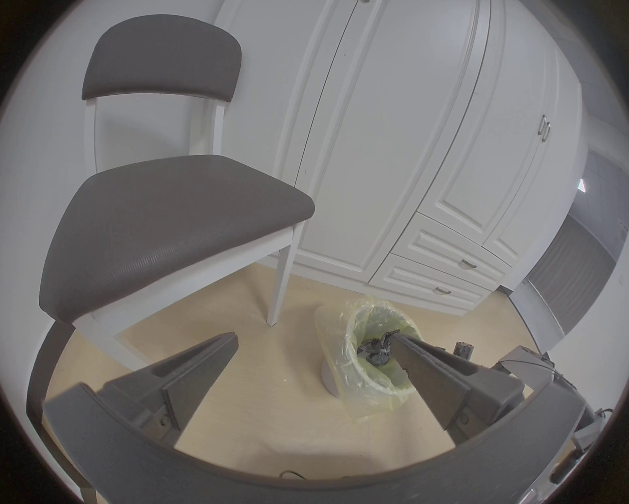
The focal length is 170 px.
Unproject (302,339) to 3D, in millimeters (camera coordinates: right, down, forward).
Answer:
(-41, 287, 526)

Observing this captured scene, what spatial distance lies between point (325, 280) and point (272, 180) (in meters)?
0.530

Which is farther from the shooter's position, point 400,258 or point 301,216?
point 400,258

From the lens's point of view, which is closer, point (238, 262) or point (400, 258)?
point (238, 262)

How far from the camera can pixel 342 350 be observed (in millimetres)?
309

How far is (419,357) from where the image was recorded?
6.0 centimetres

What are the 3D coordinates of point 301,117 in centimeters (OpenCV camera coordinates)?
(-3.5, -36.4, 37.9)

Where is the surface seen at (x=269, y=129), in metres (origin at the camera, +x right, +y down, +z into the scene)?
(-0.125, -0.346, 0.402)

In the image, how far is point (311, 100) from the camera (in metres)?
0.350

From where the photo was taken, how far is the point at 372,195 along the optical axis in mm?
493

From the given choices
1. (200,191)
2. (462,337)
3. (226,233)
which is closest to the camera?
(226,233)

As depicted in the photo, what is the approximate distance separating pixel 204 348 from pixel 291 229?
258 mm

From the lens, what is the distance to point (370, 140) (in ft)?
1.312

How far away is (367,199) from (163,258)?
1.701 feet

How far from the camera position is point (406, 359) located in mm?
70

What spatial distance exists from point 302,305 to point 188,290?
49.9 centimetres

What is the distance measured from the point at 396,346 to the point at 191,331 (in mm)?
573

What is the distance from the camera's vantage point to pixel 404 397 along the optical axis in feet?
0.796

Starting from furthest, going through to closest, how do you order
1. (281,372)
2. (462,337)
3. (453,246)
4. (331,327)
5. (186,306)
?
(462,337)
(453,246)
(186,306)
(281,372)
(331,327)

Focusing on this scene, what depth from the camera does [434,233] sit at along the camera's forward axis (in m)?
0.537

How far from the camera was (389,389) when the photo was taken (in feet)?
0.816

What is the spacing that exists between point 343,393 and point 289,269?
0.294 m

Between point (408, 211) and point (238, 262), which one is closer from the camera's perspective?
point (238, 262)
